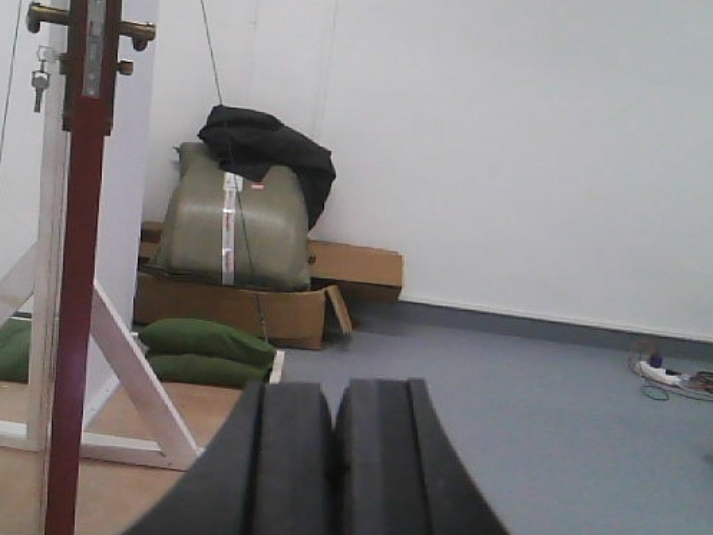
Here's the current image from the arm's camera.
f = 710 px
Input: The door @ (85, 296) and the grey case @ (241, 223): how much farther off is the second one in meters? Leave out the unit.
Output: 1.84
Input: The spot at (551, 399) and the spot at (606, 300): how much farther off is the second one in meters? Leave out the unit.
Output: 0.70
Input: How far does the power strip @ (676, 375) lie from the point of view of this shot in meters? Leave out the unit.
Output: 3.24
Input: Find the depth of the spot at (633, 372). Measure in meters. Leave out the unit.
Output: 3.25
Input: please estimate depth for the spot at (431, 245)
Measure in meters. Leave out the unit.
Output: 3.40
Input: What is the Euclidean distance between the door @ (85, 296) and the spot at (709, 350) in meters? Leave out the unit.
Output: 3.33
